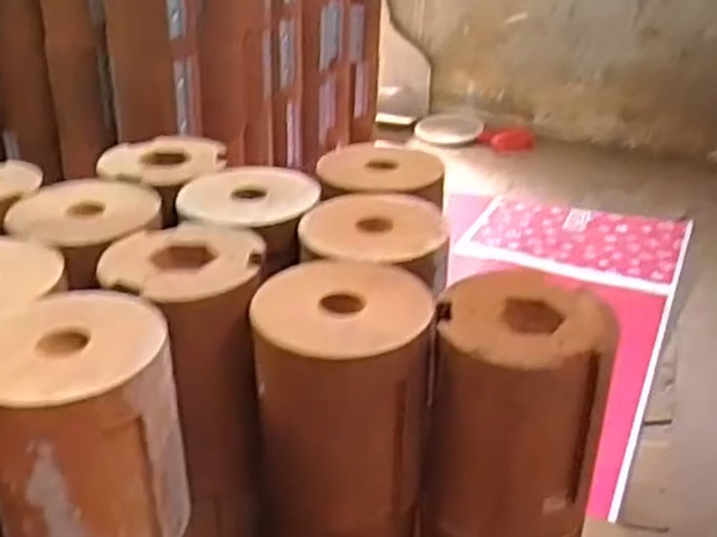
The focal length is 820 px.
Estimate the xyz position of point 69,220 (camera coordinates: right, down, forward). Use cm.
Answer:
(-15.1, -2.5, 43.1)

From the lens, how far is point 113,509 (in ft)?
1.107

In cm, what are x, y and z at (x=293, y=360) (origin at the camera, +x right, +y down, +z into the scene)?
(-2.7, 3.8, 33.7)

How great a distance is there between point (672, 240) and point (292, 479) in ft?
2.612

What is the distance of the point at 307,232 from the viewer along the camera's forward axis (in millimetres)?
423

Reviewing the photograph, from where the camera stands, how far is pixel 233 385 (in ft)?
1.279

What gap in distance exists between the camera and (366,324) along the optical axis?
0.344 metres

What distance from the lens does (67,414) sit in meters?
0.301

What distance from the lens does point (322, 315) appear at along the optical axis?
13.85 inches

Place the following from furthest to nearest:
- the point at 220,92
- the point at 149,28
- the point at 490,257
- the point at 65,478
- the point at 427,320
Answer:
1. the point at 490,257
2. the point at 220,92
3. the point at 149,28
4. the point at 427,320
5. the point at 65,478

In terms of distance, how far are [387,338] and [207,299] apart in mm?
89

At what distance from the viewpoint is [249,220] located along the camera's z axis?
1.415 ft

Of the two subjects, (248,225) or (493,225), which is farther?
(493,225)

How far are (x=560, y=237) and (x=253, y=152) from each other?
0.424 m

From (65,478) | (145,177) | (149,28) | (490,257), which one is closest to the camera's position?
(65,478)

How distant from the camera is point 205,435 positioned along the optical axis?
1.343 feet

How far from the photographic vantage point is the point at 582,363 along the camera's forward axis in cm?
32.6

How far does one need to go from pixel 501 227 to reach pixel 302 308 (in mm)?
787

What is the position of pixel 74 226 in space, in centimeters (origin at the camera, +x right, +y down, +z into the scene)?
(-14.7, -2.2, 42.7)

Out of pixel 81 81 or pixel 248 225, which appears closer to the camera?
pixel 248 225

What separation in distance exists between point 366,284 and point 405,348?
1.95 inches

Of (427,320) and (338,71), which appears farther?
(338,71)

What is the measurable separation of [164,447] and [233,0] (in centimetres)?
57.5
